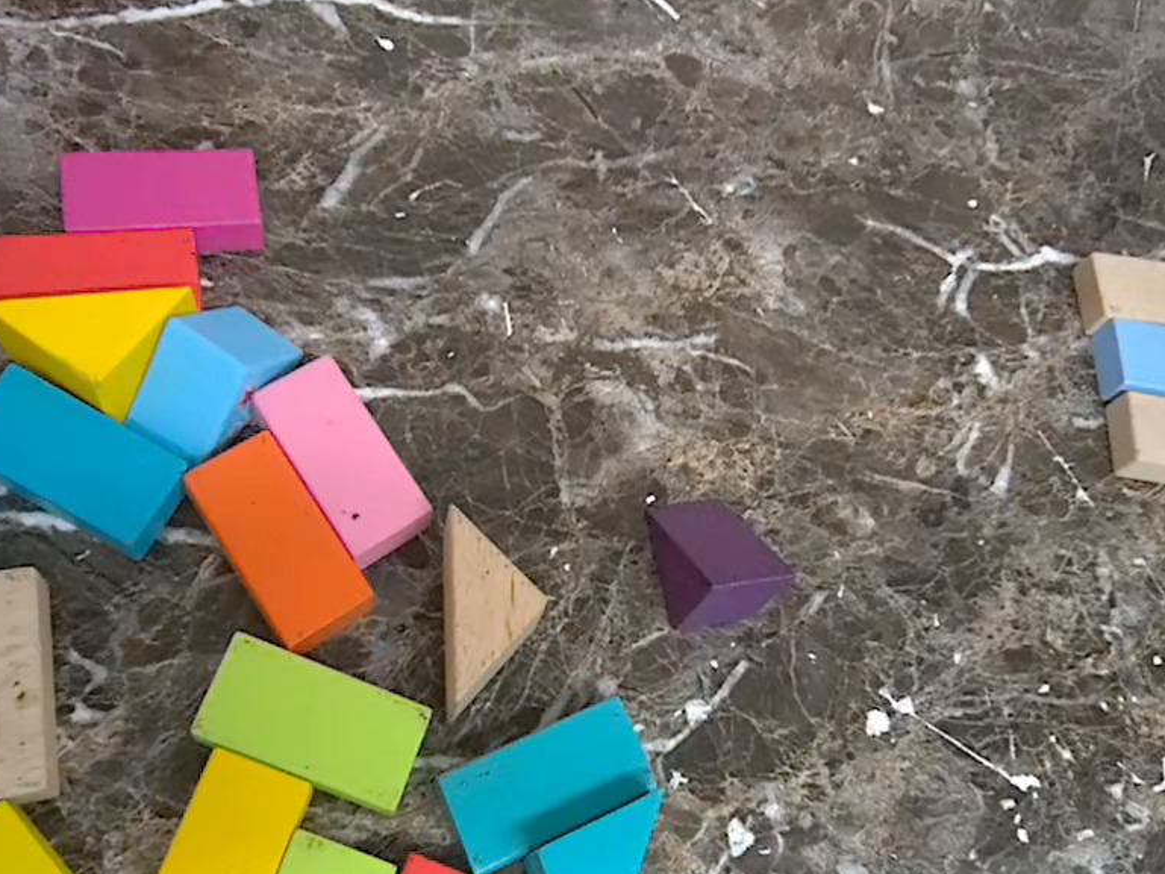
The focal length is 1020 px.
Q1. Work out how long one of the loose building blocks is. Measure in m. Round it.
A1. 0.06 meters

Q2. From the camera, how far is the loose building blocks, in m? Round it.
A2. 0.29 meters

